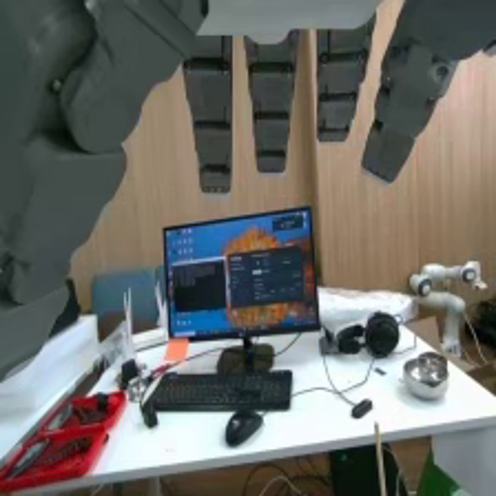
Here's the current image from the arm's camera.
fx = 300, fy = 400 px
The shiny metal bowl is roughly 11 centimetres across.
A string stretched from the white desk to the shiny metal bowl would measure 28 centimetres.
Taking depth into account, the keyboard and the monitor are 30 centimetres apart.
